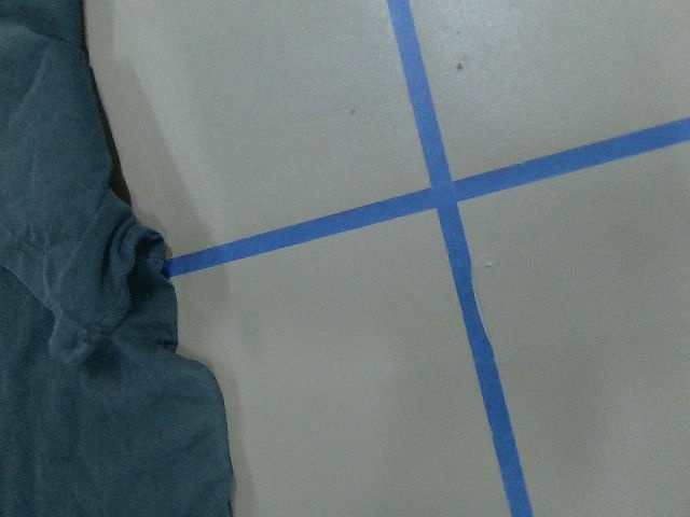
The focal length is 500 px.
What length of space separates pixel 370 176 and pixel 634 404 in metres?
0.158

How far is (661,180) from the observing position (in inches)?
8.59

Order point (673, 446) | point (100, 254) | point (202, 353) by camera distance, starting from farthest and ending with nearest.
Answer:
point (202, 353) > point (100, 254) > point (673, 446)

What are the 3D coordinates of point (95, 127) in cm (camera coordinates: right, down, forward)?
(-13.2, -6.8, 26.1)

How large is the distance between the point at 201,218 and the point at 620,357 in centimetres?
21.4

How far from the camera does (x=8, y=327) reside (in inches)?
11.28

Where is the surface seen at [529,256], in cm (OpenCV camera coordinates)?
(8.4, 0.0, 22.9)

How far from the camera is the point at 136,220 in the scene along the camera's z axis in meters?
0.263

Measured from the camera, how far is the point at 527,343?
22.9 centimetres

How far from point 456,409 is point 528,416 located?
1.27 inches

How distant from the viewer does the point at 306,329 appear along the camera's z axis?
9.93 inches

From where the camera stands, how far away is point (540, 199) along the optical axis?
22.9cm

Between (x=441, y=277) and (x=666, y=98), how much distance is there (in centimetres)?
12.6

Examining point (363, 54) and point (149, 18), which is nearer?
point (363, 54)

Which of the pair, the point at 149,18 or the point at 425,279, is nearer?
the point at 425,279

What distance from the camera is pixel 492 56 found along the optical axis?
23.5 cm

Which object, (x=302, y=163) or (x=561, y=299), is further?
(x=302, y=163)

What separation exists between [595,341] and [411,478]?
0.107 m

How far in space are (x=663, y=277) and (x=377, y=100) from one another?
0.502 feet

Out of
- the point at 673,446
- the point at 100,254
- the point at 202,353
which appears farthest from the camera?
the point at 202,353

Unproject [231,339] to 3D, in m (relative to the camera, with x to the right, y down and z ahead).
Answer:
(-0.060, 0.043, 0.261)

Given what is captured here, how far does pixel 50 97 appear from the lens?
26.3 centimetres

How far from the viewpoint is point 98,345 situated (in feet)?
0.824
